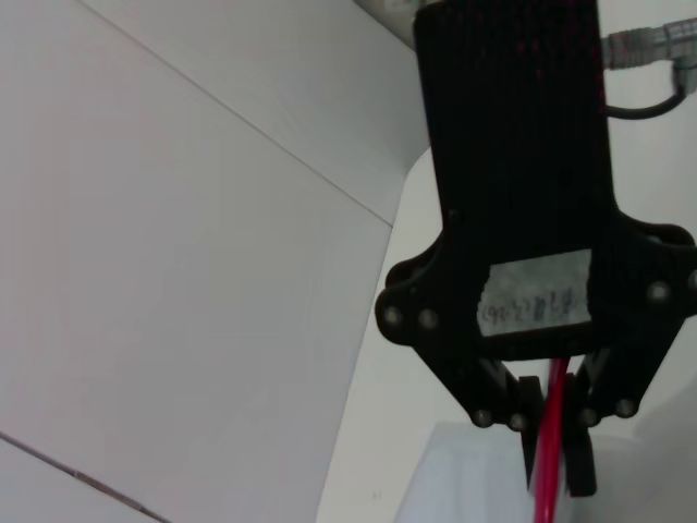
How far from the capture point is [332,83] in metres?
0.76

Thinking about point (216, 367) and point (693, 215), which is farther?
point (216, 367)

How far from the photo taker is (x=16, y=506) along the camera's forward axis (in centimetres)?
35.2

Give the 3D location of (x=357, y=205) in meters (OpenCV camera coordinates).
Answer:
(0.017, -0.060, 0.670)

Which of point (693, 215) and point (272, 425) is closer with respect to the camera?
point (693, 215)

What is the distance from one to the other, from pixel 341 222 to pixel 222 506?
300 mm

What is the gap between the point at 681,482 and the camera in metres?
0.25

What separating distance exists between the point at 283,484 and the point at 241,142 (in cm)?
31.0

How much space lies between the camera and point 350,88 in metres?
0.78

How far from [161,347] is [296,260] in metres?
0.16

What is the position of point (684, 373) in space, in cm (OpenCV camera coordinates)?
(14.3, 4.5, 27.9)

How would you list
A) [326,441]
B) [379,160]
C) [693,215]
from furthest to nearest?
[379,160] → [326,441] → [693,215]

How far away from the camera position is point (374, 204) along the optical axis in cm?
68.9

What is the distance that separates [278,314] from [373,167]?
10.28 inches

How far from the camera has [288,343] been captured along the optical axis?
51.4 centimetres

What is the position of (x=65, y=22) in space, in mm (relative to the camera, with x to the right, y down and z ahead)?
(-227, -200, 554)

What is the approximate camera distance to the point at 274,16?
75.6 cm

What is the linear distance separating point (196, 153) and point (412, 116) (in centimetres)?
35.6

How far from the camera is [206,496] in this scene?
1.360 ft

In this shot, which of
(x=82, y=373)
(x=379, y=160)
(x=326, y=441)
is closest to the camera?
(x=82, y=373)

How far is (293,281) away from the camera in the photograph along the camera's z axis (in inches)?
21.80

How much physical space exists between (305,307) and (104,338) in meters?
0.17
